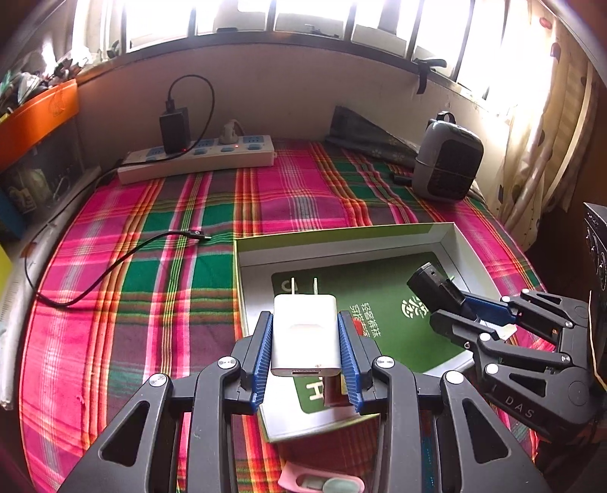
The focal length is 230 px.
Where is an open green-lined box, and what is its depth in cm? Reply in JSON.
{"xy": [341, 237], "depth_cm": 20.6}
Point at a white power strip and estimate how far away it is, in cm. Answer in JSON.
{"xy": [197, 157], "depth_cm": 29.5}
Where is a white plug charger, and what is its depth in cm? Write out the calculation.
Pixel: (305, 334)
Edges: (272, 327), (337, 327)
Size in pixels = 337 - 272 = 65 px
True size ~ 3.0 cm
Depth = focal length * true size / size in pixels = 230 * 3.0 / 65 = 10.6 cm
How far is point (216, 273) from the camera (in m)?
0.197
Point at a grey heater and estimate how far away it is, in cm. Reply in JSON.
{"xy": [445, 159], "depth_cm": 27.7}
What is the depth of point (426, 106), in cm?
38.5
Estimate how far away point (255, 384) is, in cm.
7.1
